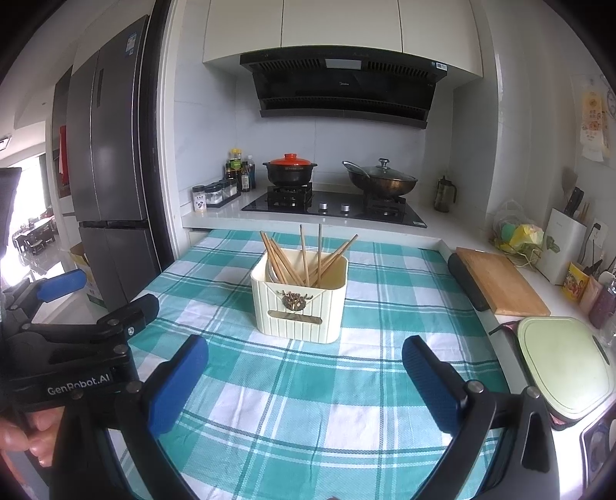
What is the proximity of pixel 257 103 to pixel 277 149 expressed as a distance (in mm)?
318

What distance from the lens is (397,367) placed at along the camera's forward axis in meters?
0.369

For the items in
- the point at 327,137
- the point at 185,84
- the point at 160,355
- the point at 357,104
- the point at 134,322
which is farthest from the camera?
the point at 327,137

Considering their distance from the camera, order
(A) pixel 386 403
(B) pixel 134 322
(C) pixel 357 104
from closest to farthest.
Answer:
1. (B) pixel 134 322
2. (A) pixel 386 403
3. (C) pixel 357 104

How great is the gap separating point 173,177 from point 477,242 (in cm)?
122.1

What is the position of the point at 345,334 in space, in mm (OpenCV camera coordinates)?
(82, 133, 445)

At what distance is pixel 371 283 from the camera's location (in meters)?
0.600

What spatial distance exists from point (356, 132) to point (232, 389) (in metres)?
1.286

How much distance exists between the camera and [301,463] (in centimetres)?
22.8

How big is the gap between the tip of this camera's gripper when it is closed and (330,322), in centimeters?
27.8

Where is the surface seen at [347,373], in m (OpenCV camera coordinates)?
(0.072, 0.180, 0.366)

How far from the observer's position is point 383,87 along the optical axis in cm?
83.6

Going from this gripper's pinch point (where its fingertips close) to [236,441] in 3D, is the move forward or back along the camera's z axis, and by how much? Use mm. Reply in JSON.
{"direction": "forward", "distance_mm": 121}

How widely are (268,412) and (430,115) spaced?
4.779ft

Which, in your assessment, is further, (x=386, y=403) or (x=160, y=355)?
(x=160, y=355)

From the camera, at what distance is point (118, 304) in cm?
126.0

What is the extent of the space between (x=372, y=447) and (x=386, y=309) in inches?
12.45

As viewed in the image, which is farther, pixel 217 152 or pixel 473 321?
pixel 217 152

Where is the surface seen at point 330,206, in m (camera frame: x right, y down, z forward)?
(0.115, -0.258, 1.003)

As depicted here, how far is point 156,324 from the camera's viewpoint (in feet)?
1.433

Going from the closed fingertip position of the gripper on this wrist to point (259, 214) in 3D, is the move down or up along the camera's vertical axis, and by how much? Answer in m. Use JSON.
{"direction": "up", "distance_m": 0.237}

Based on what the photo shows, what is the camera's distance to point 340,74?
825mm

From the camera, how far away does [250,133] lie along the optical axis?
1213 millimetres

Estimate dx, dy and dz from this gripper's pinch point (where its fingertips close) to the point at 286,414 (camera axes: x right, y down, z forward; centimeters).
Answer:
(-2.7, 18.1, 16.8)

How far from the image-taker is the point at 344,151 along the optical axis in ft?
3.897

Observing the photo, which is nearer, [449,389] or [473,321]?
[449,389]

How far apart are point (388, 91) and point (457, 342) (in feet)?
3.580
